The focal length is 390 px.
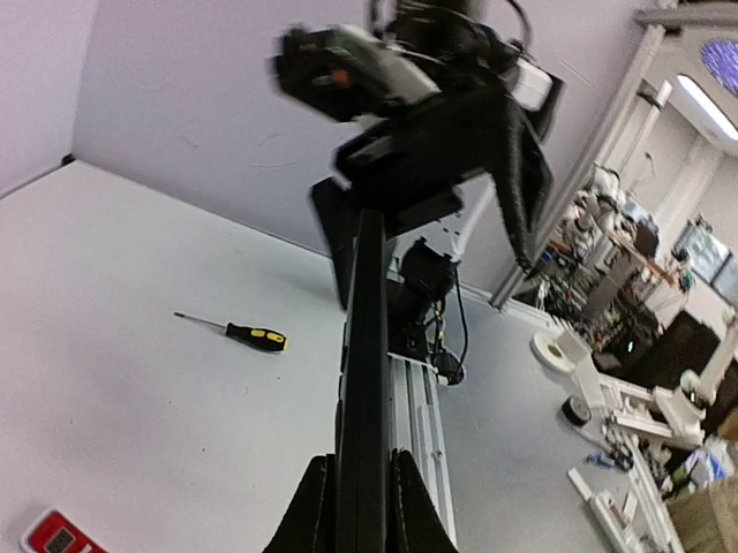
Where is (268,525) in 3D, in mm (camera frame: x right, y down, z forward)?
(-86, 245, 314)

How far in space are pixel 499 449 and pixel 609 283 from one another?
2.79 m

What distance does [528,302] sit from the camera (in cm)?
246.0

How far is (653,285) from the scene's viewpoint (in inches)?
96.77

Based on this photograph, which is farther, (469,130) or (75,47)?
(75,47)

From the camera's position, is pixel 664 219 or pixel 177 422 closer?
pixel 177 422

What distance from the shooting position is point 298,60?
0.501ft

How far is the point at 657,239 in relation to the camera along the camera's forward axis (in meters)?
2.38

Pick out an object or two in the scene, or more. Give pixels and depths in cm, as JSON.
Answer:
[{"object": "remote", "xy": [367, 347], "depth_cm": 10.0}]

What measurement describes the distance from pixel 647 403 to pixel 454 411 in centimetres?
61.6

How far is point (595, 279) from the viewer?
2.88m

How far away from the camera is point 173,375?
16.29 inches

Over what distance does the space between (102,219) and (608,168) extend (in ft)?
7.05

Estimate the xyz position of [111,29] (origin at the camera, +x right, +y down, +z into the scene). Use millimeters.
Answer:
(-510, -496, 594)

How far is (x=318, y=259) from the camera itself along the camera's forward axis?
760mm

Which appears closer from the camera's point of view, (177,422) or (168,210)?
(177,422)

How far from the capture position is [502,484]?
1.455 feet

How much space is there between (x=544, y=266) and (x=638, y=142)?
4.752 ft
